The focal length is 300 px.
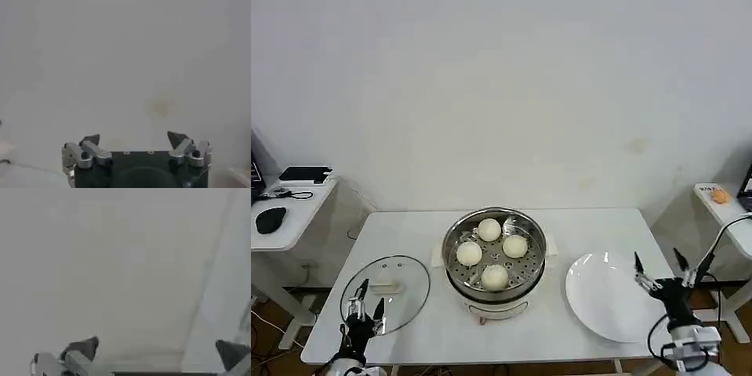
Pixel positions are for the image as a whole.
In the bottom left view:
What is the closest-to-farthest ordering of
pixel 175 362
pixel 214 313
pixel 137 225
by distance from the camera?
pixel 214 313 < pixel 137 225 < pixel 175 362

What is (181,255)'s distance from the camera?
27.12 inches

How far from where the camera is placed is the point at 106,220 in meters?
0.67

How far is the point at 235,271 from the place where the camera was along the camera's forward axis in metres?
0.55

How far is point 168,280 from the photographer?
2.304 feet

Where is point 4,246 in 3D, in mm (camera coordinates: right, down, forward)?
(-270, -82, 690)

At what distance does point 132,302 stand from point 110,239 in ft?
0.51

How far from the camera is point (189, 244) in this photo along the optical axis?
68.2cm

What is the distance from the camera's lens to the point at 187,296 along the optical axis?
0.71 metres

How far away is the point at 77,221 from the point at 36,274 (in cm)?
15.5

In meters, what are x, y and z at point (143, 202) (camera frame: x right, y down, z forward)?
(0.042, -0.178, 0.664)

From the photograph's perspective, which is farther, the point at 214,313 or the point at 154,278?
the point at 154,278

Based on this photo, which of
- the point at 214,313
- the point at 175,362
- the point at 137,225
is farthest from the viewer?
the point at 175,362

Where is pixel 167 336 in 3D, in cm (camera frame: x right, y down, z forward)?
(10.3, 13.1, 73.2)

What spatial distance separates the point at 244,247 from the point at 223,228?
0.14m

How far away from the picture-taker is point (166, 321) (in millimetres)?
724

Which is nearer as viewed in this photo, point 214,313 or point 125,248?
point 214,313

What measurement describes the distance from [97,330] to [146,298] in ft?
0.46

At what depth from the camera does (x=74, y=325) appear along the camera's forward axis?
0.73 meters

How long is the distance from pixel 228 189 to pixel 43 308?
506mm

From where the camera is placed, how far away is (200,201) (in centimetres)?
66.0

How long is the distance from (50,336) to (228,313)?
0.42 meters
